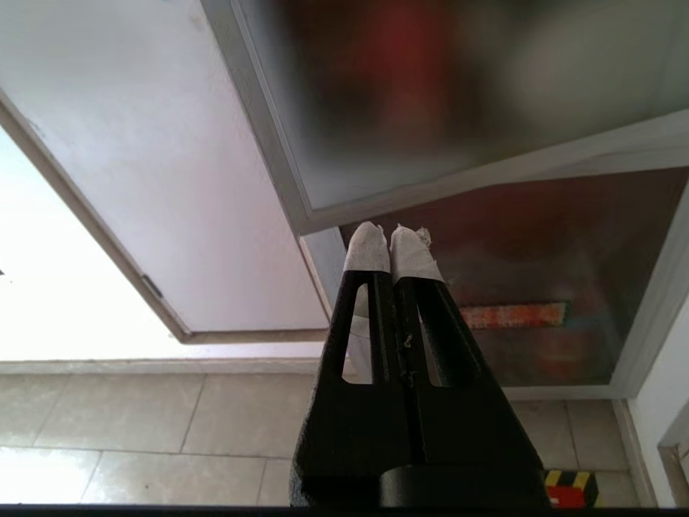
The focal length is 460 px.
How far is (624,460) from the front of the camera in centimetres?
123.4

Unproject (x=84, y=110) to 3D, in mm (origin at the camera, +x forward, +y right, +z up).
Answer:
(982, -550, 311)

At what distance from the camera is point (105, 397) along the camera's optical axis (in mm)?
1745

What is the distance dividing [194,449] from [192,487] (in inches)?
4.80

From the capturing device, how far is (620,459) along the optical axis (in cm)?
123.8

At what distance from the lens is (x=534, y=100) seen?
661 millimetres

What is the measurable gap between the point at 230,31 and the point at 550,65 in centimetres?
43.3

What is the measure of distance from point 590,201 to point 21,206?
4.246 ft

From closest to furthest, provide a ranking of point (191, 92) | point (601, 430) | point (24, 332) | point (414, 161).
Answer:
1. point (414, 161)
2. point (191, 92)
3. point (601, 430)
4. point (24, 332)

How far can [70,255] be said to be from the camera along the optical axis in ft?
4.303

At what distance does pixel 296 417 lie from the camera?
150.6 cm

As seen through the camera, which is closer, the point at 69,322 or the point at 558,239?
the point at 558,239

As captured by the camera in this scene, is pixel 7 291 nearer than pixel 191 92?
No

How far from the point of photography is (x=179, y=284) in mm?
1404

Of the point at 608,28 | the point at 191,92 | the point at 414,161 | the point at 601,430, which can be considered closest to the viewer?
the point at 608,28

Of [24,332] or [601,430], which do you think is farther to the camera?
[24,332]

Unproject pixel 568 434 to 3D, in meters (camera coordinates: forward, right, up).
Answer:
(1.305, 0.634, -0.497)

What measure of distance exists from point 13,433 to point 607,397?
2010mm

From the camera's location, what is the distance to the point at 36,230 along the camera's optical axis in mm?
1242

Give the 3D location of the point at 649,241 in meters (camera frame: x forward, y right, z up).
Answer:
(0.787, 0.520, 0.029)

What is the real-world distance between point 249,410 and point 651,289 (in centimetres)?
123.5

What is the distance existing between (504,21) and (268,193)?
0.644m

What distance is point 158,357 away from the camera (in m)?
1.695
